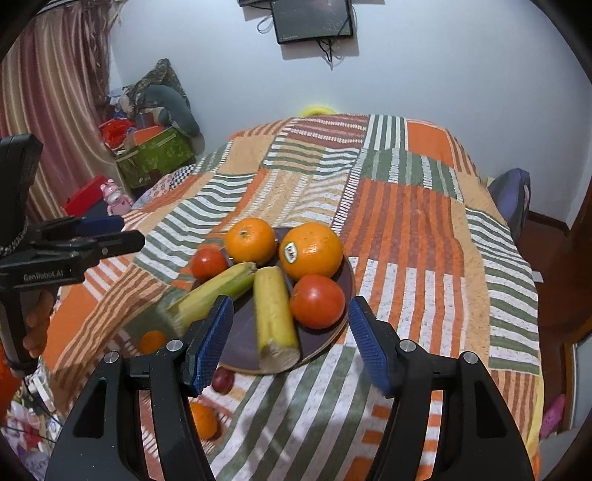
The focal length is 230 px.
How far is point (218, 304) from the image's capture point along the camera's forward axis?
0.335ft

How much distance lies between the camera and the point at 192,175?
0.53 meters

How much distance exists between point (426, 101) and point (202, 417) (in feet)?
4.60

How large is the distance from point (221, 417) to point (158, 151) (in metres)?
1.57

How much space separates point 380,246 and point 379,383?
222 millimetres

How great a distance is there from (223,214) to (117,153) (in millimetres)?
1485

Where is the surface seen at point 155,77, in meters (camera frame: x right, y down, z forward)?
(-0.929, -1.169, 1.065)

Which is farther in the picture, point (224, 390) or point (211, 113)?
point (211, 113)

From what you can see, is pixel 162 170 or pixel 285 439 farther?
pixel 162 170

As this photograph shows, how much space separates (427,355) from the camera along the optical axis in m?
0.07

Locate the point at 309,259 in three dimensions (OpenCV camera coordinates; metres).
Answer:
(0.020, 0.014, 0.223)

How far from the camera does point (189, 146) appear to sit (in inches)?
61.59

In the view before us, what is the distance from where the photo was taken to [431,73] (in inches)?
29.04

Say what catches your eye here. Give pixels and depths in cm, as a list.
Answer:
- dark plate (241, 333): 22.5 cm
- red grape (222, 380): 17.9 cm

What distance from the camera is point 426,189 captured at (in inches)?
13.09

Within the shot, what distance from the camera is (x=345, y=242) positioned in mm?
294

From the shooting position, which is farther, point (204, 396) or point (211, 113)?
point (211, 113)

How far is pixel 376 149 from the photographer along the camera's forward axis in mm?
444
